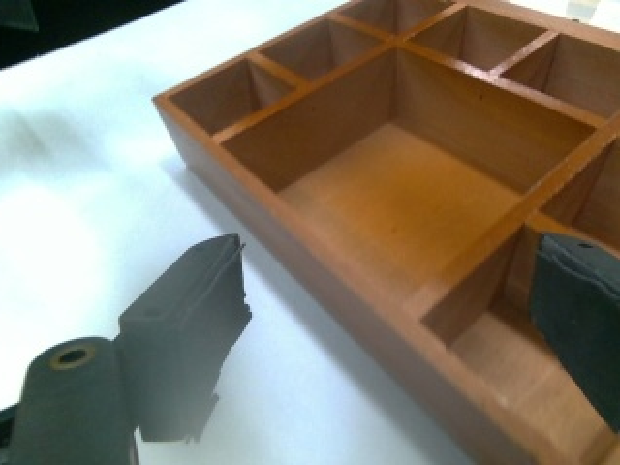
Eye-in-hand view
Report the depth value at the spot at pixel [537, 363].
15 centimeters
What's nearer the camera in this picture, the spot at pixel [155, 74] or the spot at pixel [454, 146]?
The spot at pixel [454, 146]
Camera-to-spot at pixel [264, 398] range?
17 centimeters
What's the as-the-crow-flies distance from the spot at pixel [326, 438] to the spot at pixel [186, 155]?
17 centimeters
